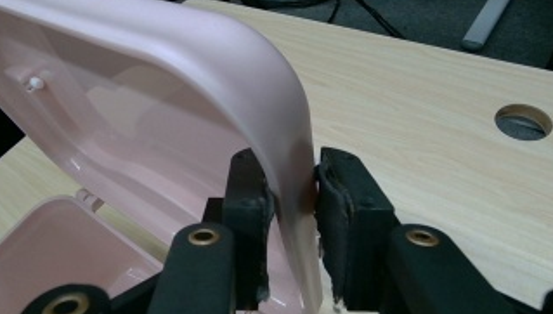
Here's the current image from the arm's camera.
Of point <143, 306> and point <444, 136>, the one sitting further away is point <444, 136>.
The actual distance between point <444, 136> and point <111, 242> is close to 13.1 inches.
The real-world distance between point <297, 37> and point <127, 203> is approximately 14.7 inches.
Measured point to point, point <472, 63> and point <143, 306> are 18.8 inches apart.
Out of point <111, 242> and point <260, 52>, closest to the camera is point <260, 52>.
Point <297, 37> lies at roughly 21.2 inches from the camera.
